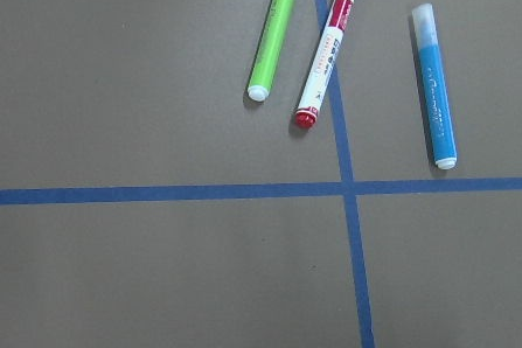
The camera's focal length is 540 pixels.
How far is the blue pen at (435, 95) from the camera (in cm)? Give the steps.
Physical size ≈ 13.4 cm
Edges: (421, 5), (447, 168)
Apparent size = sqrt((447 - 421)^2 + (168 - 5)^2) = 165 px
Depth = focal length * physical size / apparent size = 540 * 13.4 / 165 = 43.9 cm
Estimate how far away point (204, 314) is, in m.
0.362
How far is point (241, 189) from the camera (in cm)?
38.3
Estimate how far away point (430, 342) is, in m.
0.392
